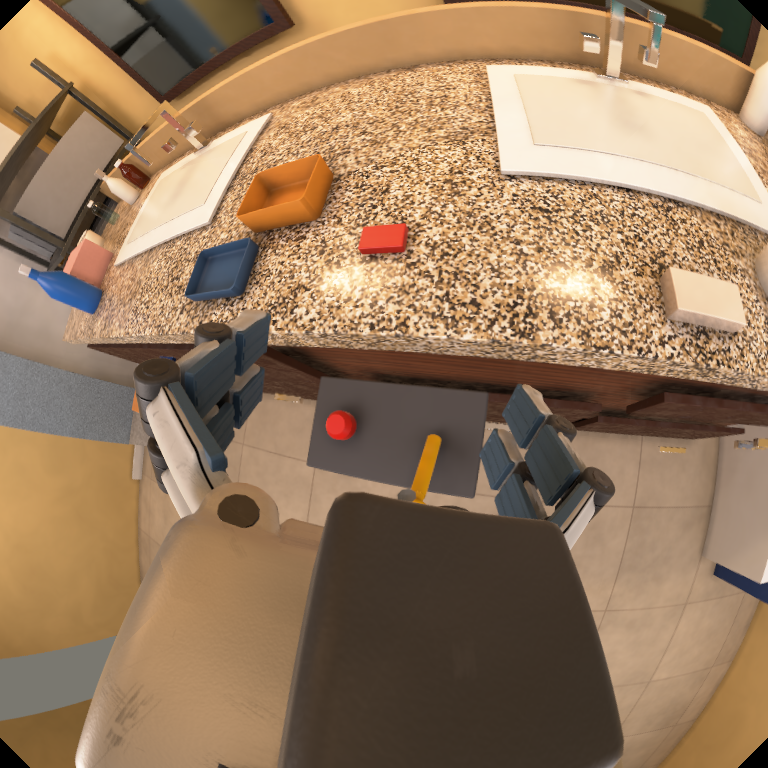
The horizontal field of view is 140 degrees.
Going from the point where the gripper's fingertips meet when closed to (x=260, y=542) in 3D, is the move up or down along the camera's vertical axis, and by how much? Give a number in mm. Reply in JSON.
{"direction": "down", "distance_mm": 22}

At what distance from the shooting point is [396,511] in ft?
0.103

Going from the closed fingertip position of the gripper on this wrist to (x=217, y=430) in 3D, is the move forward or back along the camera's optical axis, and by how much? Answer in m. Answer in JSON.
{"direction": "back", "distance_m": 0.046}

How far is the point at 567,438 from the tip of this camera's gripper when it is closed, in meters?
0.085

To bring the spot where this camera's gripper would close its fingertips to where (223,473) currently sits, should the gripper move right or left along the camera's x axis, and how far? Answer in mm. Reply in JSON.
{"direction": "left", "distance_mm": 36}

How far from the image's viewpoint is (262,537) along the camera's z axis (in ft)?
0.148

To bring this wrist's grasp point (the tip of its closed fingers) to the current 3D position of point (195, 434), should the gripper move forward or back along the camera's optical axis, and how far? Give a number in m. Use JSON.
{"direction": "back", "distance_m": 0.088}

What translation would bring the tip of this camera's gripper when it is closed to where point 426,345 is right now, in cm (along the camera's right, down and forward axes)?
(4.5, -4.6, 19.1)

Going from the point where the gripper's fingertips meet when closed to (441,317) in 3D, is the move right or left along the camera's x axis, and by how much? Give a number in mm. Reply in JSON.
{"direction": "right", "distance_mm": 57}

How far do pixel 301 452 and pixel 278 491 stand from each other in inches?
9.15

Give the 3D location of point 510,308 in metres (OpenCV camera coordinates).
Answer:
(0.126, -0.075, 0.289)

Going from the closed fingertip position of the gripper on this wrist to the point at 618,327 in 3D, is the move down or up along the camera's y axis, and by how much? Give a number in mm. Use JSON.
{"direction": "up", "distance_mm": 60}

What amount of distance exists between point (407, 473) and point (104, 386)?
1859mm

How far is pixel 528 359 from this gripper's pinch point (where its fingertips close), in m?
0.237

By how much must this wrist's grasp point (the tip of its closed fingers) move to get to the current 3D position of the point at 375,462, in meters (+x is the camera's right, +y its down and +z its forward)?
(-0.009, 0.065, 0.121)

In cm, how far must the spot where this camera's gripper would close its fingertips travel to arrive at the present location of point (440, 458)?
12.8

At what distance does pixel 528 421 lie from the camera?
12.8 cm

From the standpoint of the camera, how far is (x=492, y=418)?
0.976 metres

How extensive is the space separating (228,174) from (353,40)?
421mm

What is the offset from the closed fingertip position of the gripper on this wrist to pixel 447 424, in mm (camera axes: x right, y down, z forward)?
(52, 30, 108)
